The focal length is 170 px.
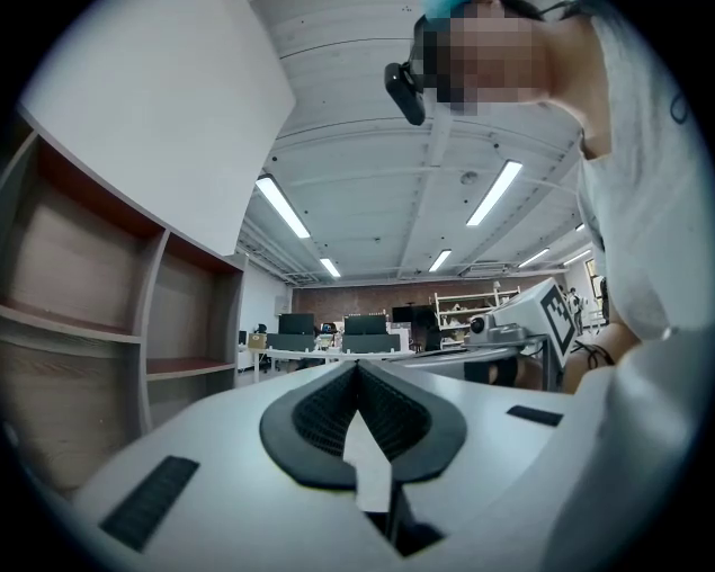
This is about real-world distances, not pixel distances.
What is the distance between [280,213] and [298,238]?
1.33 meters

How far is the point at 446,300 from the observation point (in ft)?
14.91

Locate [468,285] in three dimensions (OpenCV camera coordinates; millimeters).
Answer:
(3378, -5, 4643)

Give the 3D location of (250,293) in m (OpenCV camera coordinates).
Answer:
(-2.579, 0.186, 3.717)

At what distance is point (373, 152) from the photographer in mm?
1541

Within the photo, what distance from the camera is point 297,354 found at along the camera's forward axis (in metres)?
2.23

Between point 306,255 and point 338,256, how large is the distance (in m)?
0.75

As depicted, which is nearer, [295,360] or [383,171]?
[383,171]

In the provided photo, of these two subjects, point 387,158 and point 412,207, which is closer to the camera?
point 387,158

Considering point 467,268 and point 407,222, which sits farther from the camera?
point 467,268

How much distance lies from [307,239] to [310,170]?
5.148 ft

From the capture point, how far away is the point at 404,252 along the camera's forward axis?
11.767 ft

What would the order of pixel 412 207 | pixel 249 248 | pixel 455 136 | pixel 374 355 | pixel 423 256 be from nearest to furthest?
pixel 455 136, pixel 374 355, pixel 412 207, pixel 249 248, pixel 423 256

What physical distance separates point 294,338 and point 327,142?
2502 millimetres

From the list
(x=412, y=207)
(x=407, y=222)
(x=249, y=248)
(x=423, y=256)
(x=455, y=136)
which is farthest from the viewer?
(x=423, y=256)

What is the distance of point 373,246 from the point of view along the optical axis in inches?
141.61

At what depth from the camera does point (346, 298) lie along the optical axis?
480.3 cm

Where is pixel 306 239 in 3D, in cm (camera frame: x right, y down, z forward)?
(-97.8, -90.3, 314.6)

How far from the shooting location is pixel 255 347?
2319 millimetres

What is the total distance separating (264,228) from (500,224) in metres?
4.55

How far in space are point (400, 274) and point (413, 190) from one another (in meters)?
2.82

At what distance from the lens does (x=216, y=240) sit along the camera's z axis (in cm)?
48.5

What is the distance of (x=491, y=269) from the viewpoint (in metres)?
4.28
